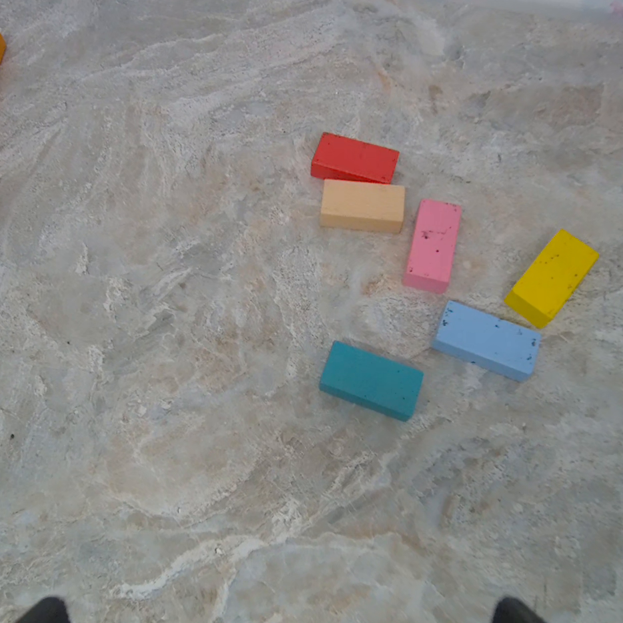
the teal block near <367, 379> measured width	3.2 cm
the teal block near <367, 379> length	6.1 cm
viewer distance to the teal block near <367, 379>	28.3 cm
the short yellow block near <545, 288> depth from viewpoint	29.7 cm
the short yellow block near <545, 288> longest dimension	6.6 cm
